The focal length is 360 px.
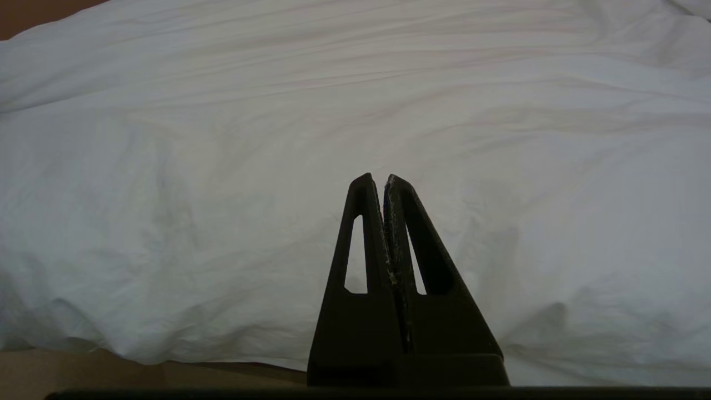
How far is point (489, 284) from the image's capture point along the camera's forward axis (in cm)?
29.6

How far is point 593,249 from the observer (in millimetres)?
290

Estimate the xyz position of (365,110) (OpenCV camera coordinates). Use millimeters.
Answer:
(8, -101, 396)

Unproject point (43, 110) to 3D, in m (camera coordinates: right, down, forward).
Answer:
(-0.368, -0.106, 0.414)

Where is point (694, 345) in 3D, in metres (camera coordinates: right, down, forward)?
(0.257, 0.110, 0.272)

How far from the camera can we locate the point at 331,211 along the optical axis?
31.5cm

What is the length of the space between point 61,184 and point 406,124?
1.178 feet

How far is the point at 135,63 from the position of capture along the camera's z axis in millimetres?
470

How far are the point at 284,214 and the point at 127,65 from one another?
0.338 metres

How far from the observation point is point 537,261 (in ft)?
0.957

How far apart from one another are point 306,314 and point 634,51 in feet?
2.060

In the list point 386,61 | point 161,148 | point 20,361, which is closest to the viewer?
point 161,148

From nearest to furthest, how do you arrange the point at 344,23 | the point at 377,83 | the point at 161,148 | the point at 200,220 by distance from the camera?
the point at 200,220
the point at 161,148
the point at 377,83
the point at 344,23

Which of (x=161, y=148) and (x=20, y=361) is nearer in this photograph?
(x=161, y=148)

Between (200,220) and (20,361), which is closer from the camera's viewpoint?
(200,220)

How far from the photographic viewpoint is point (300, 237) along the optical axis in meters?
0.312

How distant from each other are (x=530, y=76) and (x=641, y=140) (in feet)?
0.474

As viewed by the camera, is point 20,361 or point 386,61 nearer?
point 386,61

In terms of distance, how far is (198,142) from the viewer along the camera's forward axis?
1.241ft

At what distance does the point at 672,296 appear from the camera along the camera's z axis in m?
0.276

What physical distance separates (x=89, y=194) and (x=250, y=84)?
21.5 cm

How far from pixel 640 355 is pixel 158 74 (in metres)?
0.592

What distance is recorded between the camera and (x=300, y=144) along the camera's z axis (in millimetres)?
360
